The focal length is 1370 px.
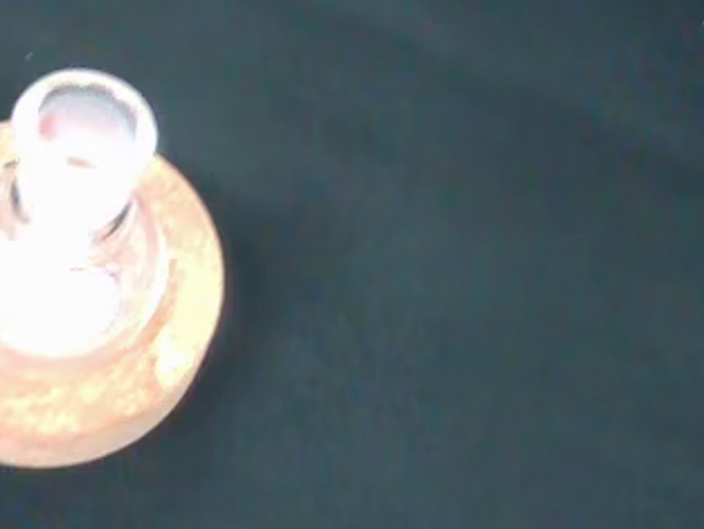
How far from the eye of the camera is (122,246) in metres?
0.32

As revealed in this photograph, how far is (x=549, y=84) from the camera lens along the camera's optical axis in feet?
1.37

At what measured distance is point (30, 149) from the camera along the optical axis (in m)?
0.27

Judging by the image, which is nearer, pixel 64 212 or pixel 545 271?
pixel 64 212

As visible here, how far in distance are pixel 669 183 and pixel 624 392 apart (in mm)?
71

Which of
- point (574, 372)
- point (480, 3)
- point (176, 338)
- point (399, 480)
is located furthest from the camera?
point (480, 3)

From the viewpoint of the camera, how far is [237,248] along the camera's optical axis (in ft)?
1.22

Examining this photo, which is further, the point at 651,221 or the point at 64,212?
the point at 651,221

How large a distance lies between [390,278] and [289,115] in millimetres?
55

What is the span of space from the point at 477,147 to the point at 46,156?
160 millimetres

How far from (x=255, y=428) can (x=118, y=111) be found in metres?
0.11

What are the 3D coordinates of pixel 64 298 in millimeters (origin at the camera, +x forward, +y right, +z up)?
(320, -66, -8)

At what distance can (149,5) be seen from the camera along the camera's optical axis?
39.1 cm

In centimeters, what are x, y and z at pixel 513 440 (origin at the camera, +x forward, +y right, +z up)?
(37.0, 4.4, -4.8)

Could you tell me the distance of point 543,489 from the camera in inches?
14.43

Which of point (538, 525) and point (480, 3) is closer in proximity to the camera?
point (538, 525)

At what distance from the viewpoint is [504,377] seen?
0.38m

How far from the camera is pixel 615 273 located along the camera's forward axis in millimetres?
397

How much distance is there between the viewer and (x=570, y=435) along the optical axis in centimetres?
37.4

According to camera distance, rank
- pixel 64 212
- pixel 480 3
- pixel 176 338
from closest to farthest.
pixel 64 212, pixel 176 338, pixel 480 3

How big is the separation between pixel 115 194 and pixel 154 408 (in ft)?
0.21

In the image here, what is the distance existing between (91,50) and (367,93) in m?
0.08

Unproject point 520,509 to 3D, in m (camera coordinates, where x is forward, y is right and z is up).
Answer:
(0.363, 0.045, -0.065)
